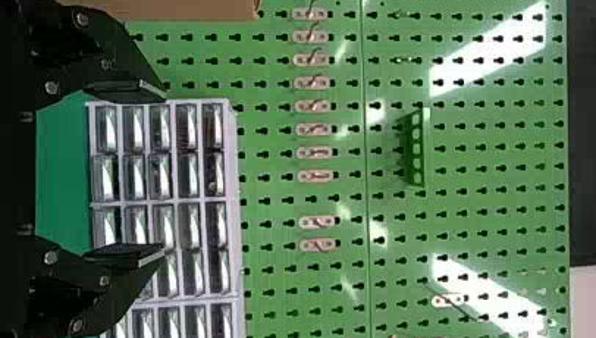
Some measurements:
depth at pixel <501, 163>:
78.8 centimetres
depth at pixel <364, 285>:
76.8 centimetres
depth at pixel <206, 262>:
56.7 centimetres
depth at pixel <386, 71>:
76.7 centimetres
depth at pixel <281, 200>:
74.7 centimetres
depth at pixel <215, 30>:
73.7 centimetres
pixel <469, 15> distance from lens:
78.2 centimetres
